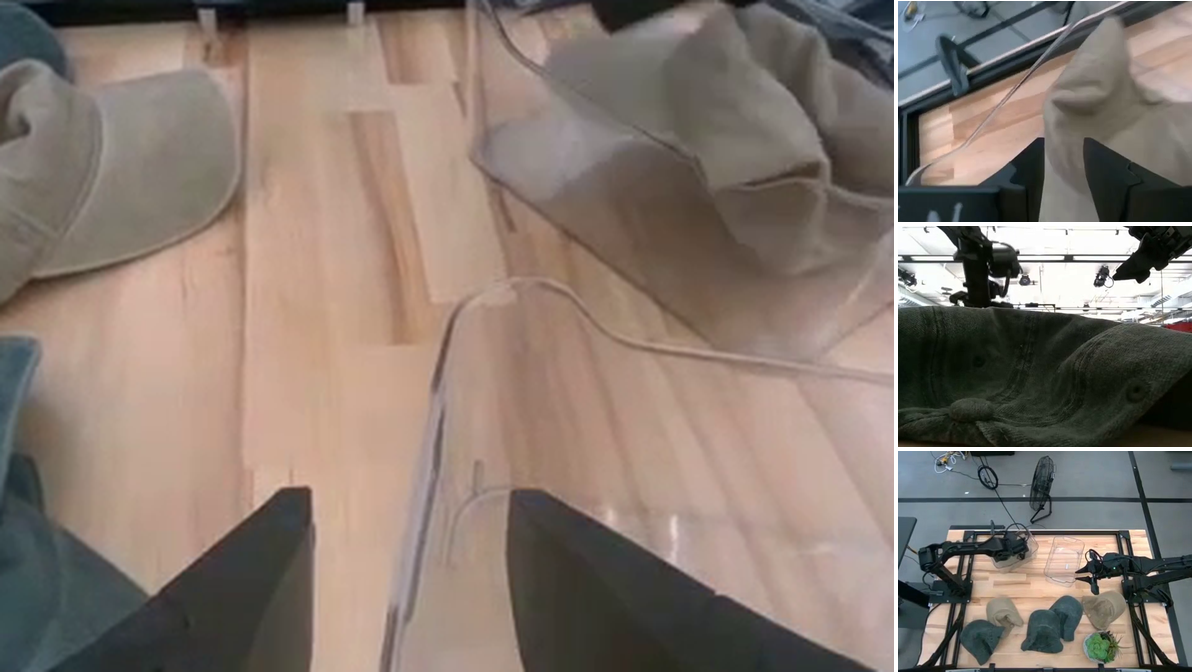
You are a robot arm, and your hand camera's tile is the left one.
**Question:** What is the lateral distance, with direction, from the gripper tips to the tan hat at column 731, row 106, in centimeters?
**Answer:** Right 15.9 cm.

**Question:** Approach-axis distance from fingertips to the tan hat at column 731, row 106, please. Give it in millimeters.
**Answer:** 286 mm.

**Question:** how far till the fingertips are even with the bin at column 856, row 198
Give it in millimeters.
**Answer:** 271 mm.

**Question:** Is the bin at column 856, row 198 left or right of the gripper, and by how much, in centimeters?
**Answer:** Right 21.4 cm.

